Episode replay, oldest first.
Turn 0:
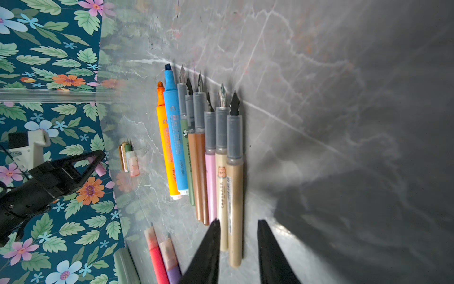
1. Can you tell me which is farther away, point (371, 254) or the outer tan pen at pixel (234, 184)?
The outer tan pen at pixel (234, 184)
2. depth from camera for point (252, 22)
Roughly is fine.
~94 millimeters
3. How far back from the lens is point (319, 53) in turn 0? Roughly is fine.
~72 millimeters
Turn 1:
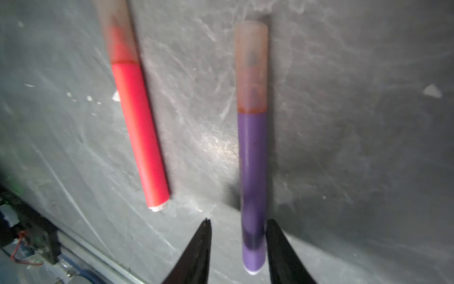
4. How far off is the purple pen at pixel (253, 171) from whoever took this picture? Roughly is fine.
~83 millimeters
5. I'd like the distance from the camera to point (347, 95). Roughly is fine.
~72 millimeters
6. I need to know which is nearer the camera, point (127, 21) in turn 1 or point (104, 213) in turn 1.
Point (127, 21) in turn 1
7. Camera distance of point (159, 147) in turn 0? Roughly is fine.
~227 millimeters
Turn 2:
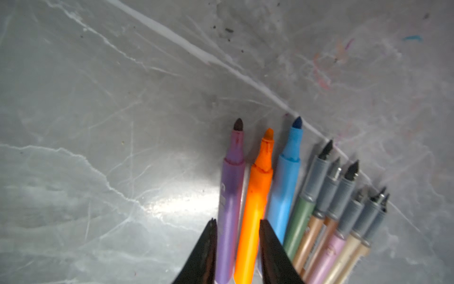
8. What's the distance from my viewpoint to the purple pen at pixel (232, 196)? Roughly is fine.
~105 millimeters
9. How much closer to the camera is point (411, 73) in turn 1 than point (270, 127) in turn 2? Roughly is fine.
46 millimeters
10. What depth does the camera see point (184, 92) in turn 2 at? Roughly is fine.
~99 millimeters
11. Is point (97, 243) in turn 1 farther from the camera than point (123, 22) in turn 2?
Yes
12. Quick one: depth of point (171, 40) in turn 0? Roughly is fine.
~164 millimeters
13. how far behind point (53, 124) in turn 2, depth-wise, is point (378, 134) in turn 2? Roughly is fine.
~21 millimeters
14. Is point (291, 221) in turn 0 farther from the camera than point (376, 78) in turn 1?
Yes
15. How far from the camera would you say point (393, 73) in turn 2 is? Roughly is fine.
~107 millimeters
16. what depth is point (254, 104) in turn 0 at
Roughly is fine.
~101 millimeters
